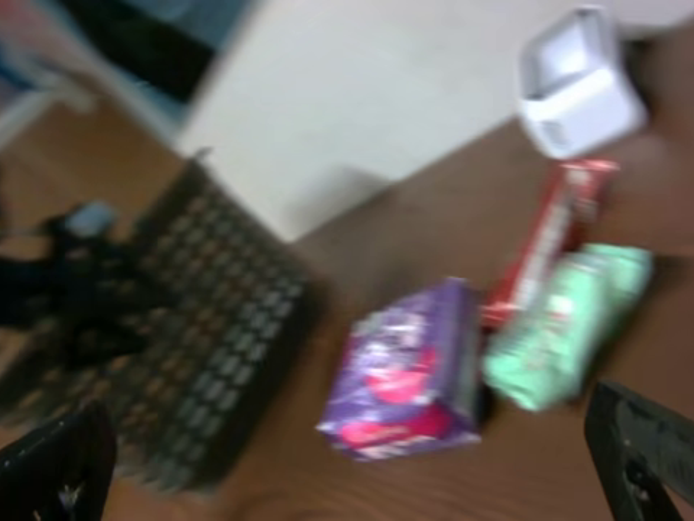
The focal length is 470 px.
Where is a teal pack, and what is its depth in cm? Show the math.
Pixel: (542, 348)
Edge pixels: (513, 400), (611, 245)
Size in the image = √((611 − 513)² + (400 − 245)²) = 183 px
Physical size ≈ 11.3 cm
Depth = focal length × physical size ÷ size in the image = 470 × 11.3 ÷ 183 = 29.0 cm
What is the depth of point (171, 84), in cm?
103.4
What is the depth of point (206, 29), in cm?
87.9
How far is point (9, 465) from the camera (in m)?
0.07
